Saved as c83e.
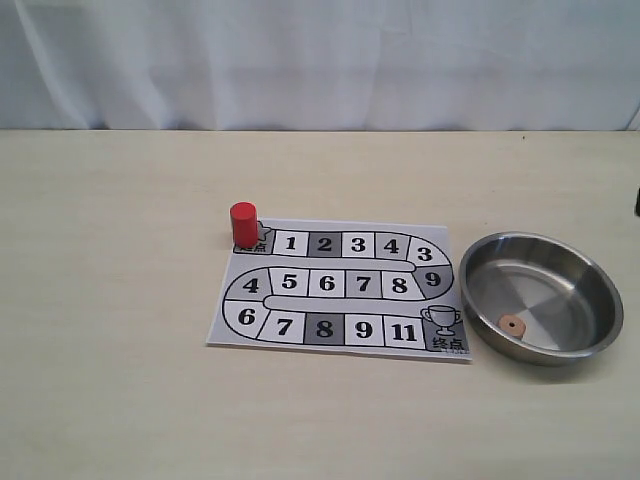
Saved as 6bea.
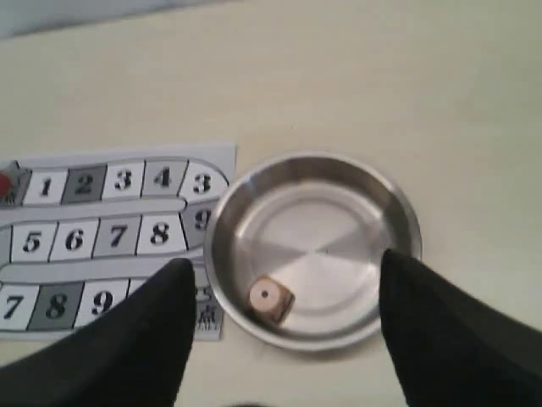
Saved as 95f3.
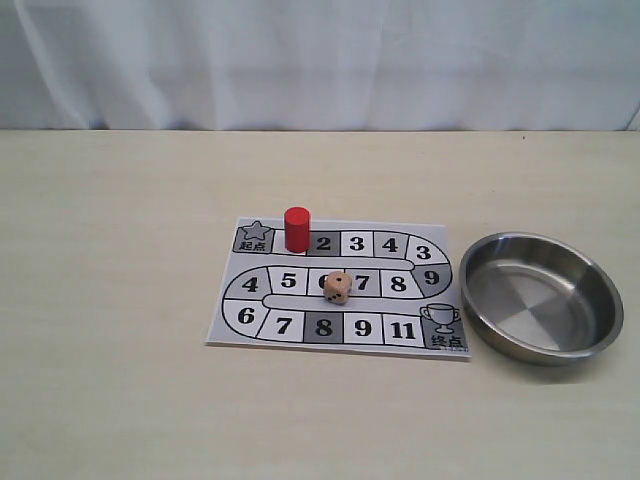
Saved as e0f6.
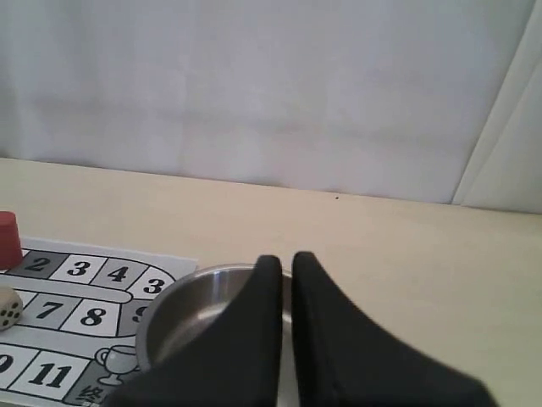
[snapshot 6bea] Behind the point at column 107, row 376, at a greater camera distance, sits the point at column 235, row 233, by 329 mm.
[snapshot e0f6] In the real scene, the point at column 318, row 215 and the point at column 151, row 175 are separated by 294 mm, point to point.
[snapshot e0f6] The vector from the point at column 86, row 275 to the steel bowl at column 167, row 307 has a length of 136 mm.
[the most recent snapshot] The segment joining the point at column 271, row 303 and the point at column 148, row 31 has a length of 592 mm.
